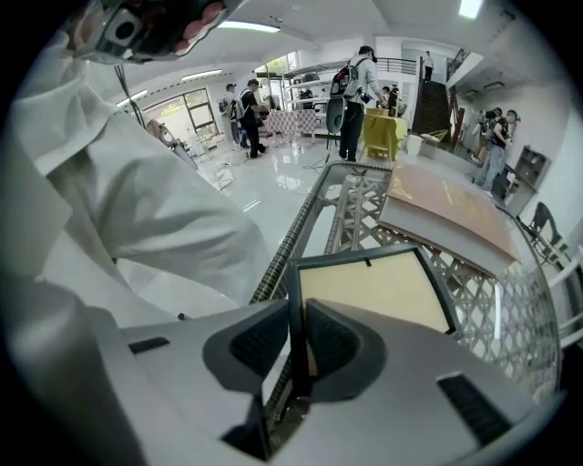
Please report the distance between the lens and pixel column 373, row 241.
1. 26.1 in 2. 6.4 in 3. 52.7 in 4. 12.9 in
2
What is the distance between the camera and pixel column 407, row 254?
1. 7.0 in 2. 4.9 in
2
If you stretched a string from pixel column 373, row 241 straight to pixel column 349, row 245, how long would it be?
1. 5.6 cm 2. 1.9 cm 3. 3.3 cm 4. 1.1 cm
3
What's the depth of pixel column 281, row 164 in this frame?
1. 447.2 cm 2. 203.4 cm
2
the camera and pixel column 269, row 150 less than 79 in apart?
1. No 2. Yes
1
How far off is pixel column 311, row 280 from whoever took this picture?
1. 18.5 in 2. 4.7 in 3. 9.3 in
2
